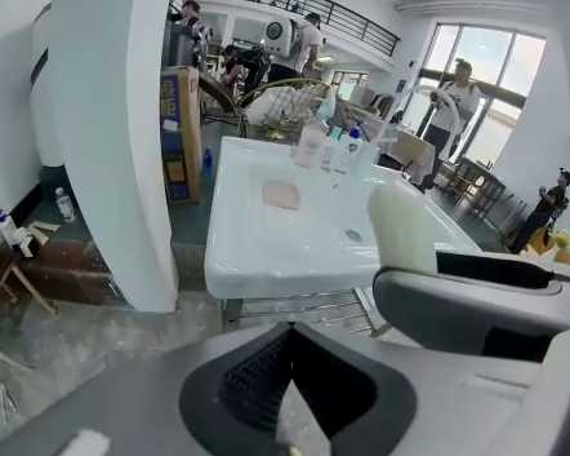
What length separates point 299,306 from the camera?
3.589 feet

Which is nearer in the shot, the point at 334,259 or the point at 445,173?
the point at 334,259

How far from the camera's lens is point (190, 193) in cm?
102.9

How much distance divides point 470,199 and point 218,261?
16.638 feet

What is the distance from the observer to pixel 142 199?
487 millimetres

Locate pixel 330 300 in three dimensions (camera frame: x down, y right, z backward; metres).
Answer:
(0.460, 0.289, -1.176)

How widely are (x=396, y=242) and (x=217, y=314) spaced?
3.435ft

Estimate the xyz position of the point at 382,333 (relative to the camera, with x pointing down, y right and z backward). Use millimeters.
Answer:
(481, 440, -765)

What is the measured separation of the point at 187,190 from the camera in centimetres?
101.4

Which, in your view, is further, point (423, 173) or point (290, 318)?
point (423, 173)

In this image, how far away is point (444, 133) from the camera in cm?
168.5

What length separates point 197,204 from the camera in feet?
3.527

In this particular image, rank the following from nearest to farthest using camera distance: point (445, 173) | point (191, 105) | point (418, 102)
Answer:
1. point (191, 105)
2. point (445, 173)
3. point (418, 102)

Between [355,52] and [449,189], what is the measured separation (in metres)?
4.546

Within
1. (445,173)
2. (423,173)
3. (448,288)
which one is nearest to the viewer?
(448,288)

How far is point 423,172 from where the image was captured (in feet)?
5.313

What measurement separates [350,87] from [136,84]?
6.594 meters

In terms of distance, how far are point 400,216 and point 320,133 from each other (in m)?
0.477

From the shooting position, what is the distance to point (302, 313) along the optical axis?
107.1 cm

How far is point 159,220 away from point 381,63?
7060mm

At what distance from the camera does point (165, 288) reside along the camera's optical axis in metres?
0.763

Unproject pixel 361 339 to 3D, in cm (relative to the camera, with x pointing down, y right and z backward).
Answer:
(5.0, 3.4, -7.7)

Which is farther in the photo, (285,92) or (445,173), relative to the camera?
(445,173)
